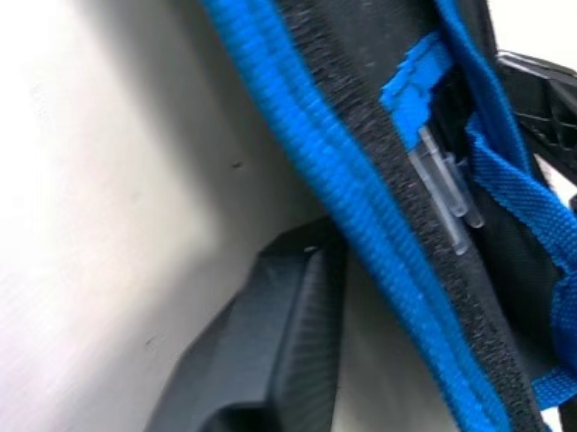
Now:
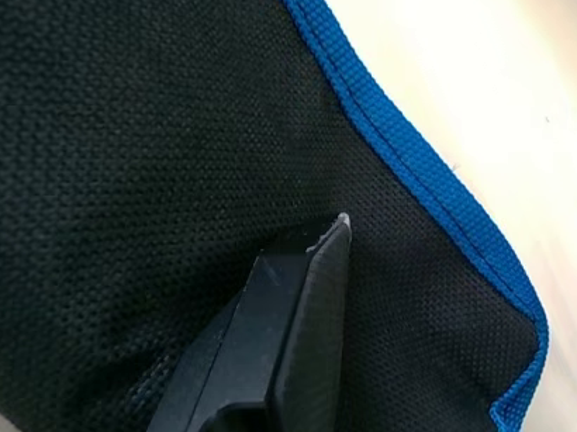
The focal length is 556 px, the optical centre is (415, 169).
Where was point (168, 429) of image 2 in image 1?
on the gripper
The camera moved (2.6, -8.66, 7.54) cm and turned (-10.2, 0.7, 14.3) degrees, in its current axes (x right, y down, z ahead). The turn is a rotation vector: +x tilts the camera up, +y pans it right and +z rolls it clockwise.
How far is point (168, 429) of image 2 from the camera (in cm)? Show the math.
In image 1: it moves with the camera, so can't triangulate
Depth by eye ≈ 5.6 cm
